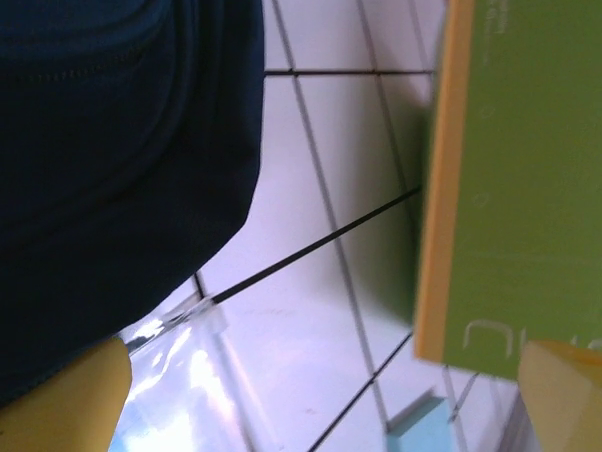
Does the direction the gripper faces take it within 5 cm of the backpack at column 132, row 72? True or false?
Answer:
False
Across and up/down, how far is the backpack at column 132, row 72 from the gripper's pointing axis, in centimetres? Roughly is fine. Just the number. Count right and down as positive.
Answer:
(-7, -6)
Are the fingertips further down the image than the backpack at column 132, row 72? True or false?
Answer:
True
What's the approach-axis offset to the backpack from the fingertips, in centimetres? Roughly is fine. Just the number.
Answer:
8
